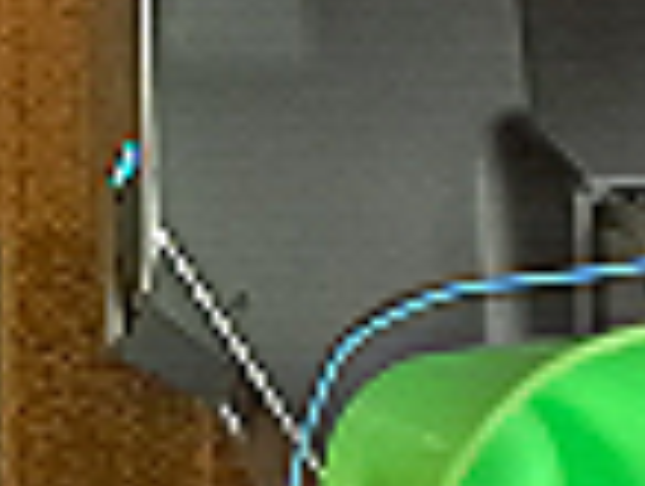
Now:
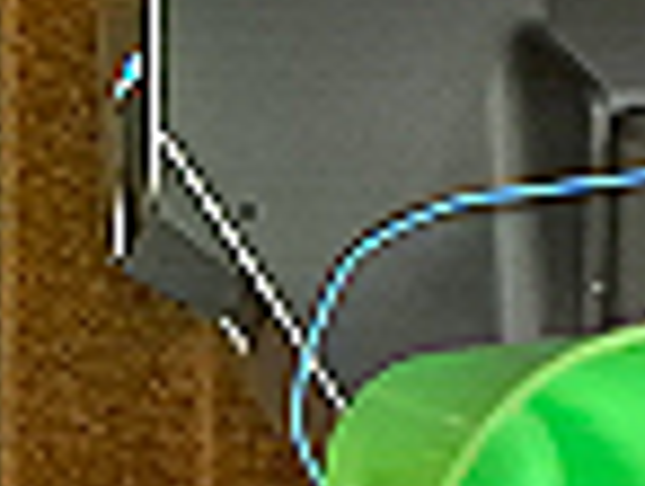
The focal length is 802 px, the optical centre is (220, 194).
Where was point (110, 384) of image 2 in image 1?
out of view
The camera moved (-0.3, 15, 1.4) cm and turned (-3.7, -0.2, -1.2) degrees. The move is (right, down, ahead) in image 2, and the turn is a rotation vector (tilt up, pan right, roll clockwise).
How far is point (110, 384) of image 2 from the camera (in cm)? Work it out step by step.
Same point in image 1: out of view, so can't triangulate
Depth ≈ 69.6 cm
